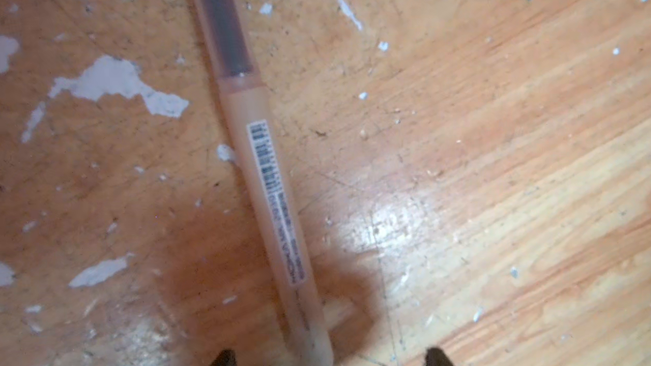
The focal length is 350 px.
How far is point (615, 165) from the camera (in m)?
0.129
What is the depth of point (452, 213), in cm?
11.6
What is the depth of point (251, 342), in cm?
10.6
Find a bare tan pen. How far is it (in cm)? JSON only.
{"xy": [243, 88], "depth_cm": 8.7}
